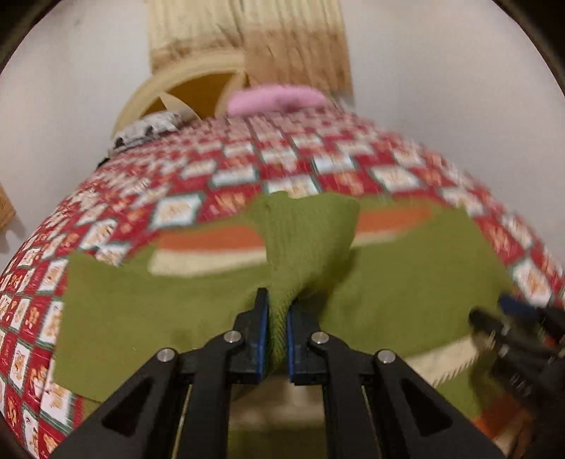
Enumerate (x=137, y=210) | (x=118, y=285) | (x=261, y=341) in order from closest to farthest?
(x=261, y=341) < (x=118, y=285) < (x=137, y=210)

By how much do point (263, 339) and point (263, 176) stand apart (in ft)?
1.139

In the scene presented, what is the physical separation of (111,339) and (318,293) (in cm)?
17.6

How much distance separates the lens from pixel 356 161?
404 mm

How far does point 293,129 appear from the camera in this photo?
2.238ft

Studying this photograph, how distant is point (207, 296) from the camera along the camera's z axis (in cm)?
17.4

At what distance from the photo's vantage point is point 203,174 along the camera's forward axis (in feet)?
1.411

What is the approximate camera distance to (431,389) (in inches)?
1.67

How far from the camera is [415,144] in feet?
1.738

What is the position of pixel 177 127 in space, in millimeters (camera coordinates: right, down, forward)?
(-610, -705, 1112)

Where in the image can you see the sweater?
(311, 240)

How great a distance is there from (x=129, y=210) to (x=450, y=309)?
1.674 ft

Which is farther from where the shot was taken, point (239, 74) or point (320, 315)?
point (239, 74)

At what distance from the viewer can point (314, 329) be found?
3.28 inches

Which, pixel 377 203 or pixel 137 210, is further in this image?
pixel 137 210

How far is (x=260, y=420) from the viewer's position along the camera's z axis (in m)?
0.099

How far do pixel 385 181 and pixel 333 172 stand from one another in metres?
0.096

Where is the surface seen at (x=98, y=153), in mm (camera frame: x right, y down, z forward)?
(-1561, -774, 1310)
